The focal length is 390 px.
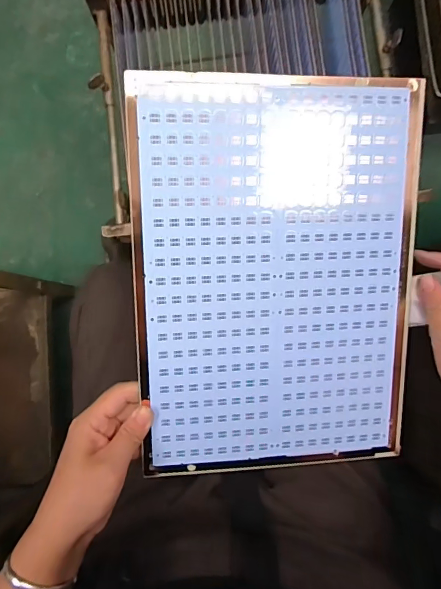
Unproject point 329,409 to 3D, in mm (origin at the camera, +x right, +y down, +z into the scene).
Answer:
(93, 99, 352)

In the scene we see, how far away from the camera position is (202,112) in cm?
28.1

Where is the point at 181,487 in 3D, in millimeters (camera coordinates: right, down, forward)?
(-41, 201, 417)

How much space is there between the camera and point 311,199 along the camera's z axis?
31.3cm

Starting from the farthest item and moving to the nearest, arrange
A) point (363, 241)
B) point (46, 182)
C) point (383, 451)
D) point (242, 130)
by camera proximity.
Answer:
point (46, 182)
point (383, 451)
point (363, 241)
point (242, 130)

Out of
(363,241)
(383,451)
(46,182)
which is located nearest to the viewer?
(363,241)

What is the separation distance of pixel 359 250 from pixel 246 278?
0.096m

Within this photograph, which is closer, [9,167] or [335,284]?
[335,284]

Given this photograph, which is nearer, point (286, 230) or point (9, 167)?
point (286, 230)

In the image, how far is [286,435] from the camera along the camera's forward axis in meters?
0.349

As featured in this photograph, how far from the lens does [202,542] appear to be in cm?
37.2

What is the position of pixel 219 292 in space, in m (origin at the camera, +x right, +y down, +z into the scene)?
(-0.001, -0.002, 0.312)

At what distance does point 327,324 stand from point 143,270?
158 millimetres

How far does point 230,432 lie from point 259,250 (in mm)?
154

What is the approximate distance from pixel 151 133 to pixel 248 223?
0.097 m

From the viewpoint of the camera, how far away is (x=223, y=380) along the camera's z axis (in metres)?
0.327

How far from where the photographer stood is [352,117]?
309 mm

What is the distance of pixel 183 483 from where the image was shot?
420mm

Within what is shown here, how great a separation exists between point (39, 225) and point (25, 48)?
46.8 centimetres

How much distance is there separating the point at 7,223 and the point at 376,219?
2.903ft

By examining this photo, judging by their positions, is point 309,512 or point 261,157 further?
point 309,512

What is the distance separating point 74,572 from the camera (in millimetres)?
299

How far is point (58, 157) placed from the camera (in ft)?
3.010
